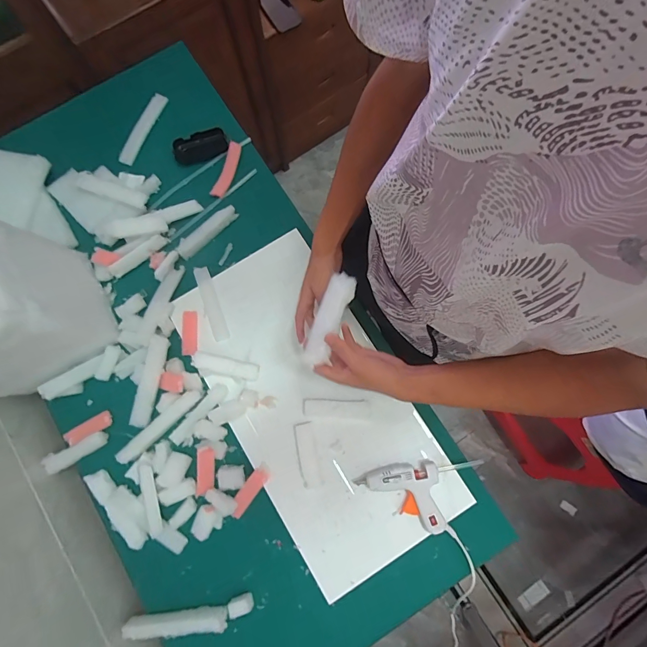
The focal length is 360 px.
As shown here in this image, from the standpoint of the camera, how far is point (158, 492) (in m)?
0.629

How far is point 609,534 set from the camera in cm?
138.0

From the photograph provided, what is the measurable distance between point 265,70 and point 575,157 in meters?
1.174

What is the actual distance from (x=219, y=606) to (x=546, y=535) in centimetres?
133.4

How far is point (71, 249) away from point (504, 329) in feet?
2.497

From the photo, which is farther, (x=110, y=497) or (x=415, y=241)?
(x=110, y=497)

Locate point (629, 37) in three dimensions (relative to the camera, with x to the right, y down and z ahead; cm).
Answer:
(12.7, -11.9, 14.7)

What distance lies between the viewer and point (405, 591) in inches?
23.79

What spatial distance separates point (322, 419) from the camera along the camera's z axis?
650 millimetres

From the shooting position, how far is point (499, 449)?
1407 mm

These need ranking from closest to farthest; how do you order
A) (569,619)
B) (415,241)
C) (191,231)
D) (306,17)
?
(415,241) < (191,231) < (306,17) < (569,619)

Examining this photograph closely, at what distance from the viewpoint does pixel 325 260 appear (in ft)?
1.814

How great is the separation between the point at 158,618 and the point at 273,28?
1.417m

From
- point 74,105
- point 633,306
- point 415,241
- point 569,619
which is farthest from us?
point 569,619

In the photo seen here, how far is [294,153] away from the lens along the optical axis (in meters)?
1.557

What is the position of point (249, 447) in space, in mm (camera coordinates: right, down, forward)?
(-131, 218, 643)

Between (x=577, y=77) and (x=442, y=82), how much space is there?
0.088 m

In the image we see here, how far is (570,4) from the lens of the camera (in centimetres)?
15.8

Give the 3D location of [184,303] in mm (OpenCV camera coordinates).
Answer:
(-269, -38, 703)

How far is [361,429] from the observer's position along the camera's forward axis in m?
0.648

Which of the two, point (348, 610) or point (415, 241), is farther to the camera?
point (348, 610)

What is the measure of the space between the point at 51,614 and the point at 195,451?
299mm

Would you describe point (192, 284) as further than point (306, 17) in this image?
No
